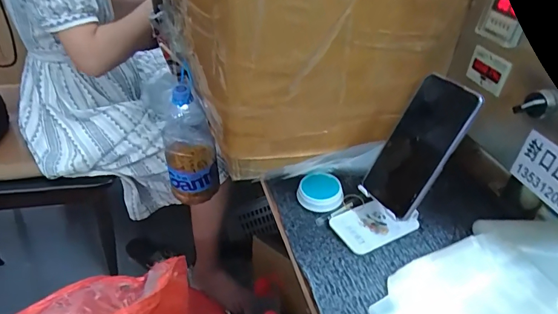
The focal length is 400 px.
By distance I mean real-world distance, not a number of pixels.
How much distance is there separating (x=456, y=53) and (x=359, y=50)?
0.132m

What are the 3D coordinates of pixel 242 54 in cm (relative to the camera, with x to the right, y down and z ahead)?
(-4.6, -13.0, 50.7)

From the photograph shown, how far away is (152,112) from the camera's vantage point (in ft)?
3.357

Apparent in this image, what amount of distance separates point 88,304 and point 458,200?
67.7 cm

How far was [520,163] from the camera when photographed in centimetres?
44.7

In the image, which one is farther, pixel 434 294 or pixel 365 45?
pixel 365 45

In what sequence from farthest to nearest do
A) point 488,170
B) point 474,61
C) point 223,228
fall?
1. point 223,228
2. point 488,170
3. point 474,61

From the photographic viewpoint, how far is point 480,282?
0.429 metres

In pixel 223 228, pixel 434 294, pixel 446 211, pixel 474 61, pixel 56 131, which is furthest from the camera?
pixel 223 228

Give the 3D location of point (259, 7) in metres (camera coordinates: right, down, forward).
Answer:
(-0.021, -0.168, 0.447)

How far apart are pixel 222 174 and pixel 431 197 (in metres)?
0.572

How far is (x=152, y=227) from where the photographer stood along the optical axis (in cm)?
128.0

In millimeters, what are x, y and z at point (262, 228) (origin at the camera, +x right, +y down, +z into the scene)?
(-52, 229, 1283)

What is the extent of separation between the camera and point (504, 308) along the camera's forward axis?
413 mm

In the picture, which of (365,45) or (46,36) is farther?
(46,36)

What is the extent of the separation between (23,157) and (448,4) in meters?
1.011

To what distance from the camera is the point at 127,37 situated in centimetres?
87.5

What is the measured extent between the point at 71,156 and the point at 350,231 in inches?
28.73

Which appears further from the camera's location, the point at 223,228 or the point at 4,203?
the point at 223,228

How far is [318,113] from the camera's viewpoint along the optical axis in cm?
52.8

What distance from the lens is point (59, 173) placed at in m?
0.942

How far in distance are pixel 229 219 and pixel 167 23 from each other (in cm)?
70.3

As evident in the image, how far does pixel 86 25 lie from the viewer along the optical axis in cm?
79.5
